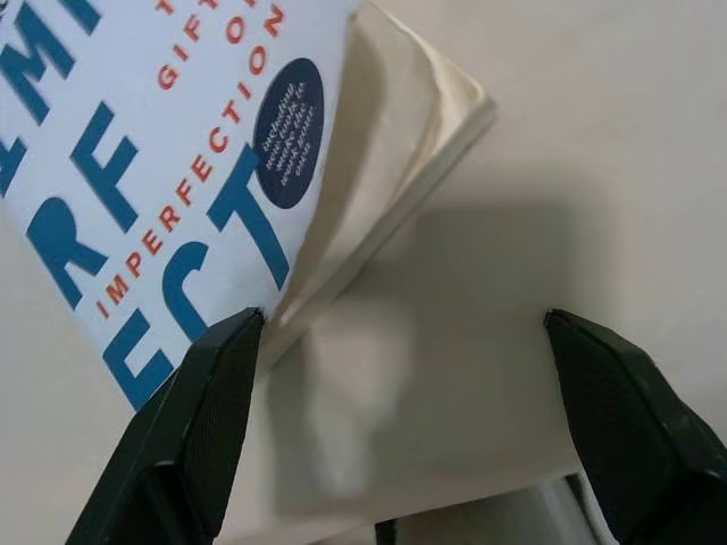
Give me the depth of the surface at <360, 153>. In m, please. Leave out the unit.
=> 0.101
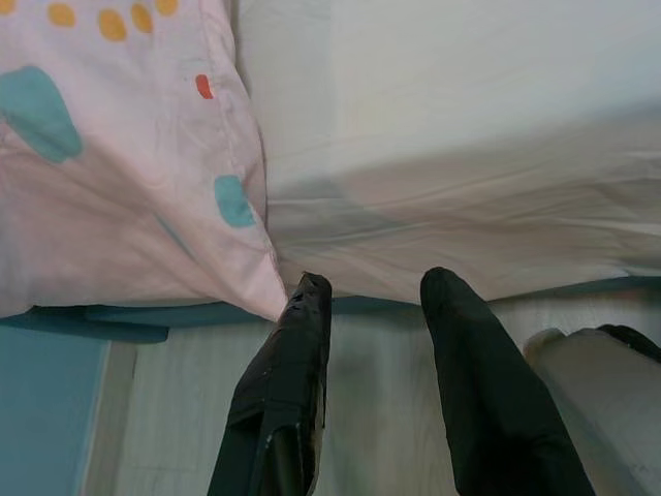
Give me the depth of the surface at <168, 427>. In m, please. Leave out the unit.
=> 0.754
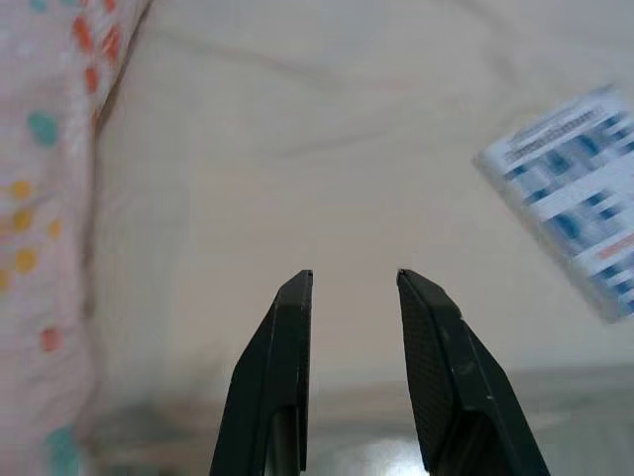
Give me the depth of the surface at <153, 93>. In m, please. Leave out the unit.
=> 0.439
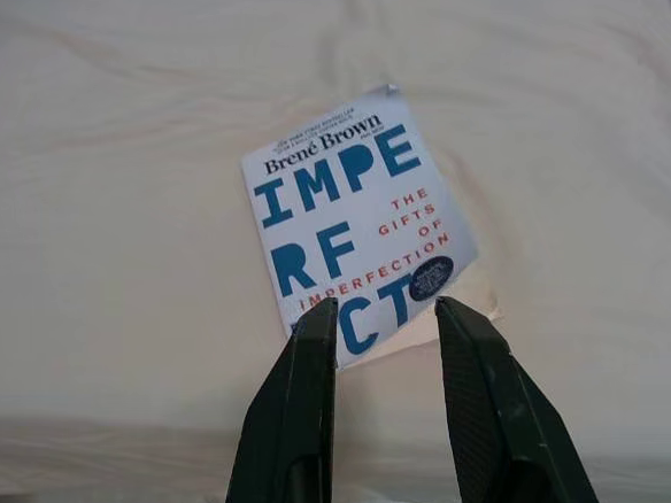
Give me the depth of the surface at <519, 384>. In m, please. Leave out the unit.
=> 0.076
